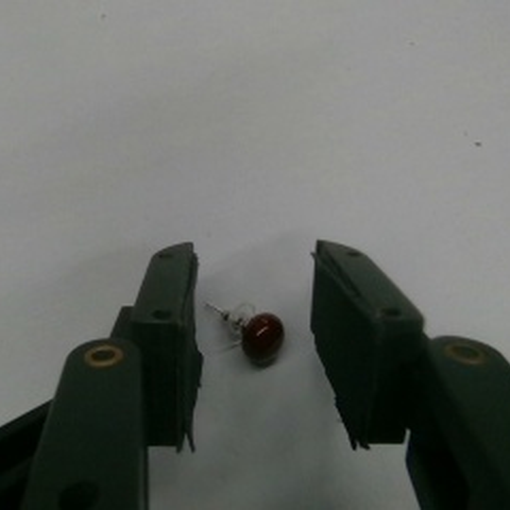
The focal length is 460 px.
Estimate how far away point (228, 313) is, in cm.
11.7
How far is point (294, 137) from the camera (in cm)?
14.1
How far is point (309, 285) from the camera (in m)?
0.120
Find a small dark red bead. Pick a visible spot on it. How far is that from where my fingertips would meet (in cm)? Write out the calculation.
Where the fingertips would meet: pixel (245, 285), depth ≈ 11.4 cm
Small dark red bead: pixel (264, 330), depth ≈ 10.9 cm
Forward = object depth - fingertip depth = 10.9 - 11.4 = -0.5 cm
Right of the fingertips ≈ 0.4 cm
Down from the fingertips ≈ 1.0 cm
Distance = sqrt(forward^2 + right^2 + down^2) = sqrt((-0.5)^2 + 0.4^2 + 1.0^2) = 1.2 cm
